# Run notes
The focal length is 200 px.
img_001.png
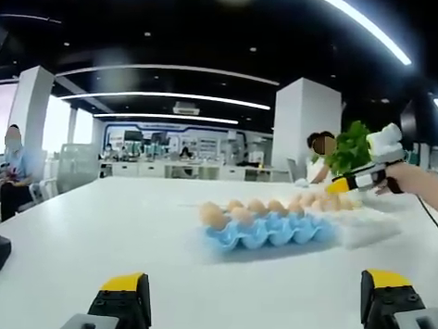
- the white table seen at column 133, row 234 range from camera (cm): 31.3
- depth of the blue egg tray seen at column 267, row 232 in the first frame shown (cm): 28.2
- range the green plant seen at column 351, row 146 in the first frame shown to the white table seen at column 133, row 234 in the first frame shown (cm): 78.1
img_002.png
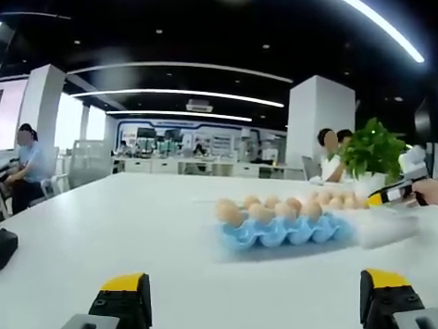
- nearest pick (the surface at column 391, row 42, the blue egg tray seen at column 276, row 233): blue egg tray seen at column 276, row 233
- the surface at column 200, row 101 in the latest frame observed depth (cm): 559.2
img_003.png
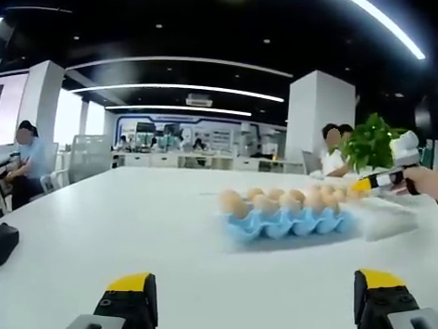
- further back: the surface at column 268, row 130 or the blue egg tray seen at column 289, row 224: surface at column 268, row 130
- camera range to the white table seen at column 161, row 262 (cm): 19.9
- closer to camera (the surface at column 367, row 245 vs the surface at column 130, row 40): surface at column 367, row 245
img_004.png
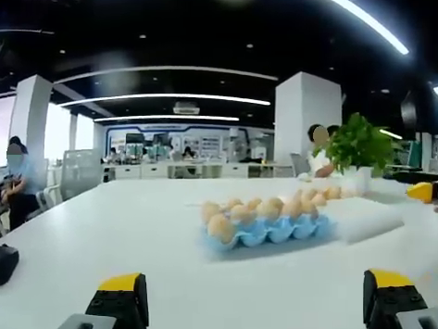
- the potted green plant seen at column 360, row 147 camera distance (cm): 60.3
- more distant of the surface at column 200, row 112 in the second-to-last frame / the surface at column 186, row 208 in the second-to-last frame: surface at column 200, row 112 in the second-to-last frame
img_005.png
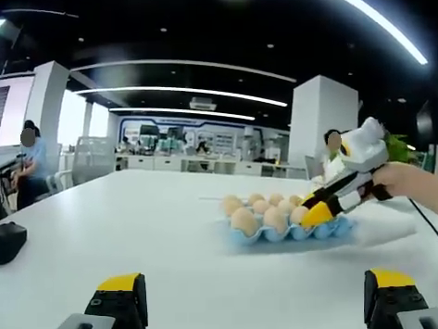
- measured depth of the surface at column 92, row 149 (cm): 170.4
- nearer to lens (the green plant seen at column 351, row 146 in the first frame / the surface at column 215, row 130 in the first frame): green plant seen at column 351, row 146 in the first frame
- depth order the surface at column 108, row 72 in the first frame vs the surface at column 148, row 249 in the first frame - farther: surface at column 108, row 72 in the first frame
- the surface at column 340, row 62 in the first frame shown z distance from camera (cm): 262.8
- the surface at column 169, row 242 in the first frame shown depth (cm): 30.1
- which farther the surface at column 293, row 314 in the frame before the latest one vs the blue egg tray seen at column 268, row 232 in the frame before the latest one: blue egg tray seen at column 268, row 232 in the frame before the latest one
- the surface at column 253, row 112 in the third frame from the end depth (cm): 575.1
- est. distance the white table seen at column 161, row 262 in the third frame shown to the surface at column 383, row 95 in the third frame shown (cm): 501.4
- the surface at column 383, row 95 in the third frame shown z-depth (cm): 308.1
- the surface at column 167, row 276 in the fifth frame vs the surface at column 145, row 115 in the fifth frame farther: surface at column 145, row 115 in the fifth frame
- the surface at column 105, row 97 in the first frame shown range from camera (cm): 505.3
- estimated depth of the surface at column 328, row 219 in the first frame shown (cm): 34.7
